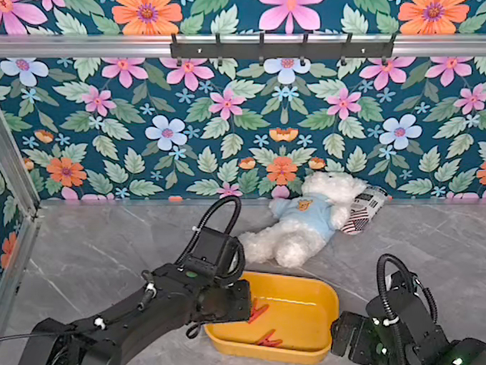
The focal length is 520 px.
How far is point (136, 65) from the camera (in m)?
0.993
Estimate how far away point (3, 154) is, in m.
1.131
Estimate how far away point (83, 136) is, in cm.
111.3
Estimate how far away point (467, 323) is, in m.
1.024
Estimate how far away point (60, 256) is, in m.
1.141
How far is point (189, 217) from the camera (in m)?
1.203
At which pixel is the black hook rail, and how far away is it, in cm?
(219, 51), 94.1 cm
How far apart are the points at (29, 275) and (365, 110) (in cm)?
78.2
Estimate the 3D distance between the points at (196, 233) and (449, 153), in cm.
67.6
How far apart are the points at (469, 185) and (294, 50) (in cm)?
55.9
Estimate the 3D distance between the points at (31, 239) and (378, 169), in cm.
80.5
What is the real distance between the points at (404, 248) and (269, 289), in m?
0.322
